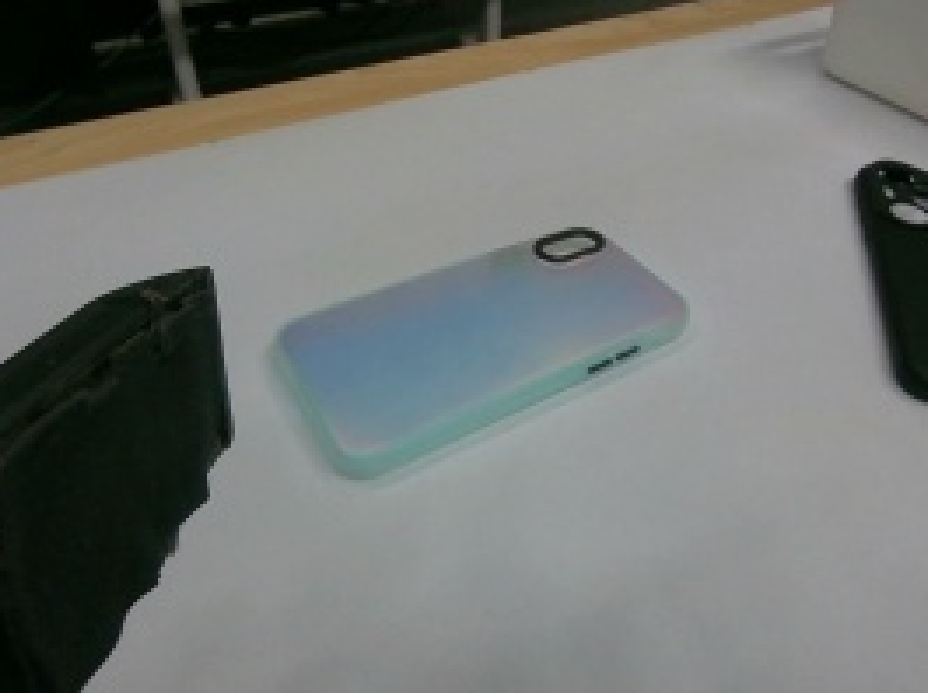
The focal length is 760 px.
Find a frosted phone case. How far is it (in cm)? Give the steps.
Pixel: (439, 351)
Opposite edges: (306, 409), (647, 273)
Size in pixels = √((647 - 306)² + (409 - 273)²) = 367 px
True size ≈ 14.4 cm
Depth = focal length × true size / size in pixels = 760 × 14.4 / 367 = 29.8 cm
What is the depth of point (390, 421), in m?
0.248
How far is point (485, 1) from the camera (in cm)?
190.2
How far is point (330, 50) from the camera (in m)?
2.043
